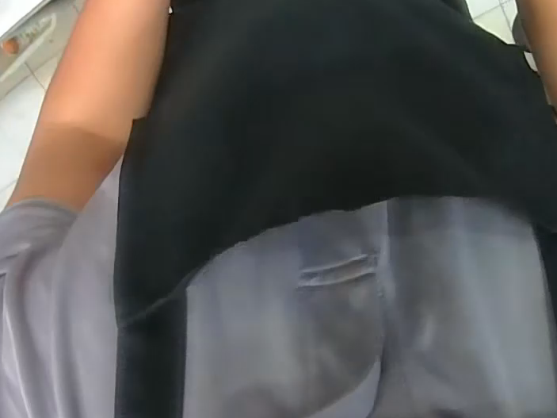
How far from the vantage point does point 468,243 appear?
0.191 m

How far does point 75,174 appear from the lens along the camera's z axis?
353mm

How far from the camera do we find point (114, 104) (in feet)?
1.207

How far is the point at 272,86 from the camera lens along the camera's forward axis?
260 mm

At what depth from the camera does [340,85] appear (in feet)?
0.826

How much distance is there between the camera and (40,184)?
13.65 inches

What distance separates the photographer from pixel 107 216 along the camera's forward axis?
0.226 m
